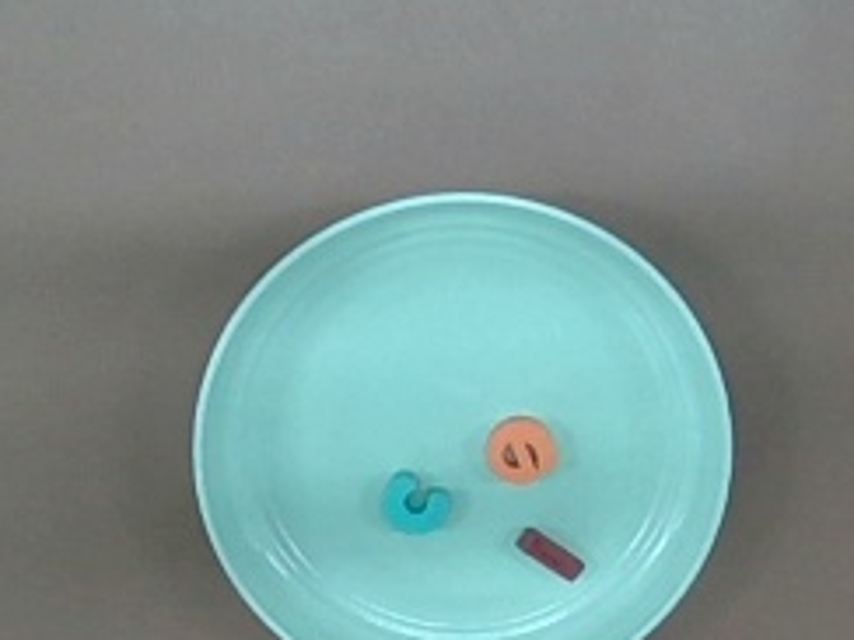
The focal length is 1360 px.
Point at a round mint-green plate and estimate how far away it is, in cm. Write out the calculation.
Pixel: (418, 323)
Edges: (194, 449), (729, 449)
Apparent span = 729 - 194 = 535 px
Real span ≈ 19.7 cm
Depth = focal length × real span / apparent span = 1360 × 19.7 / 535 = 50.1 cm
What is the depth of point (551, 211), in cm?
47.3
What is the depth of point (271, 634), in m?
0.543
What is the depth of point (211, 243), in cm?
49.9
